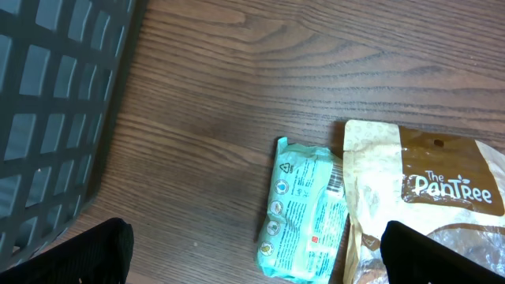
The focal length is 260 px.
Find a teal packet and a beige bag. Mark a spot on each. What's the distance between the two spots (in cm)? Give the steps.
Teal packet: at (302, 231), depth ≈ 22.6 cm
Beige bag: at (424, 177), depth ≈ 19.8 cm
Difference in the image plane ≈ 10.4 cm
Depth difference = 22.6 - 19.8 = 2.8 cm
Straight-line distance = √(difference in the image plane² + depth difference²) = √(10.4² + 2.8²) = 10.8 cm
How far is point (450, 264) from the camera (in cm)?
6.4
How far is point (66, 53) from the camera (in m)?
0.150
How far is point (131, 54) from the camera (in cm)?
24.6
